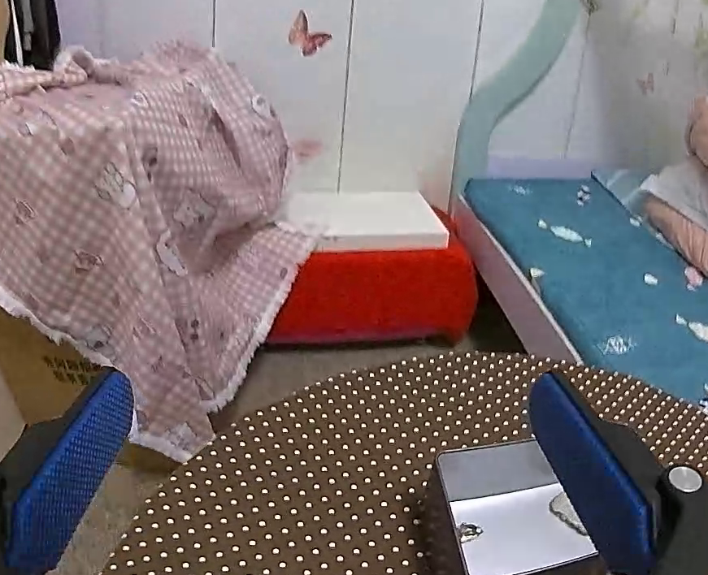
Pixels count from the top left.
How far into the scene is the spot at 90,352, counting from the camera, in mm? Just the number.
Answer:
845
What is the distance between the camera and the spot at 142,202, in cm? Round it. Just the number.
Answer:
72
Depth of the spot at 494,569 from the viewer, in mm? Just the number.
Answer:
283
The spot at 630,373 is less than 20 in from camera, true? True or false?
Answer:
False.
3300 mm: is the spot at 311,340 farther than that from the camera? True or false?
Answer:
False.
